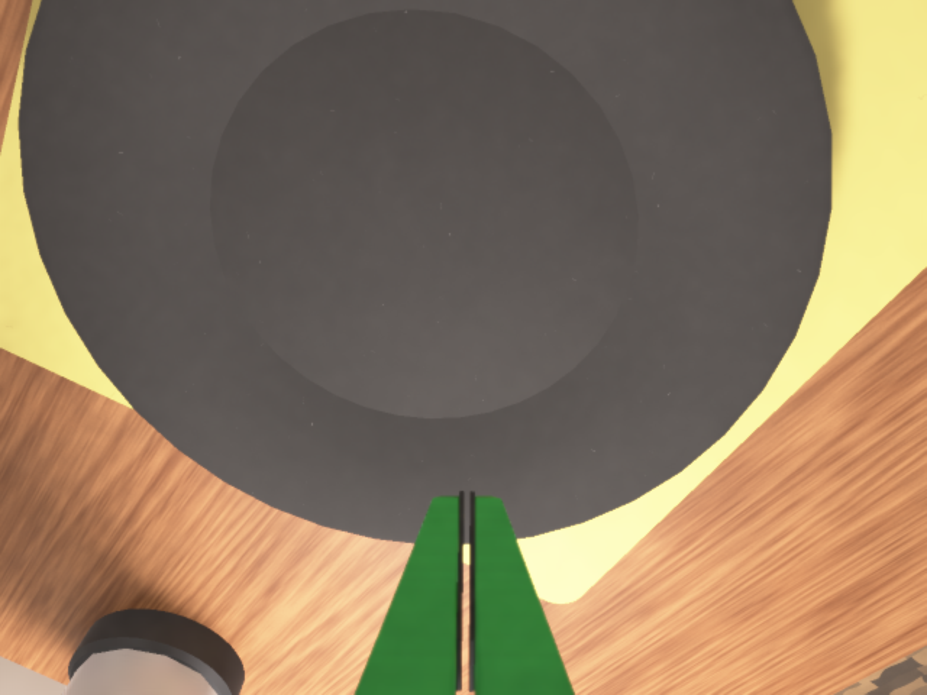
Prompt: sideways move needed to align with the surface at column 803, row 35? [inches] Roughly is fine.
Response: 4 inches right

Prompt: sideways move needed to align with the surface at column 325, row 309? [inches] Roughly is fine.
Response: 2 inches left

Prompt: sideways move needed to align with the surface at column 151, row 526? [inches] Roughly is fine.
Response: 6 inches left

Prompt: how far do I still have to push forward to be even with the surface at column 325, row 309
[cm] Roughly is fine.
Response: Approximately 15 centimeters

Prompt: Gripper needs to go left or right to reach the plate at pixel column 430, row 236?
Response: Left

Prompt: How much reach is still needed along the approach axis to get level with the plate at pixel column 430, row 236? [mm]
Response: Approximately 144 millimeters

